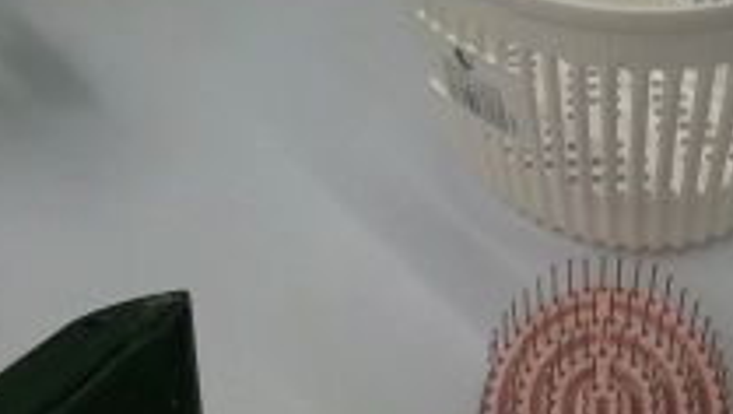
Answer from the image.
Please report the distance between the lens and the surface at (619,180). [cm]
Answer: 22.3 cm
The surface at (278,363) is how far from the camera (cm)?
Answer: 25.6 cm
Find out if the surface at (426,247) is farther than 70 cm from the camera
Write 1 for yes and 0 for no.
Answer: 0
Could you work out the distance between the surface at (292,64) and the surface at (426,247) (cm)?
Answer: 13.2 cm
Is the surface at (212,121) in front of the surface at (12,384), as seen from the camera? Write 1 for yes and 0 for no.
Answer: 0
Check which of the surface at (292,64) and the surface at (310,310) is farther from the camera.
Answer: the surface at (292,64)
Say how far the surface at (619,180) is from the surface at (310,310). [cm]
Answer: 11.4 cm
